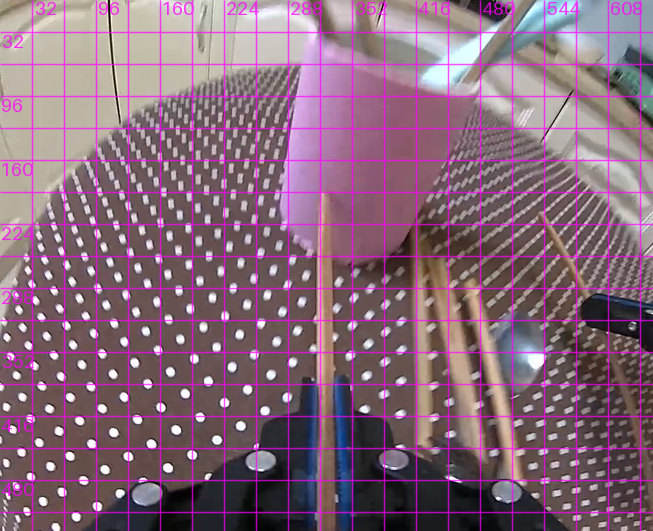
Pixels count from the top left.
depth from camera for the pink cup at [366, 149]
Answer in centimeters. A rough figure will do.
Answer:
Around 14 centimeters
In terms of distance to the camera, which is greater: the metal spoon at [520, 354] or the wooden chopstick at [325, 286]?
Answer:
The metal spoon
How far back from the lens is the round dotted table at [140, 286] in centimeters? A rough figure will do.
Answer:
Around 16 centimeters
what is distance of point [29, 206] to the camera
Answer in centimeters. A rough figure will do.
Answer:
Around 85 centimeters
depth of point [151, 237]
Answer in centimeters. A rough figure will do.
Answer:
Around 18 centimeters
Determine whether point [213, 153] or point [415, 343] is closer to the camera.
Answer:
Point [415, 343]
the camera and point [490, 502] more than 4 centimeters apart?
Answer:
Yes
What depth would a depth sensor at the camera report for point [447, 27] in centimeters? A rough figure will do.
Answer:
Around 56 centimeters
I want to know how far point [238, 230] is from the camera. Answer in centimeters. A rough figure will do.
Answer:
Around 19 centimeters
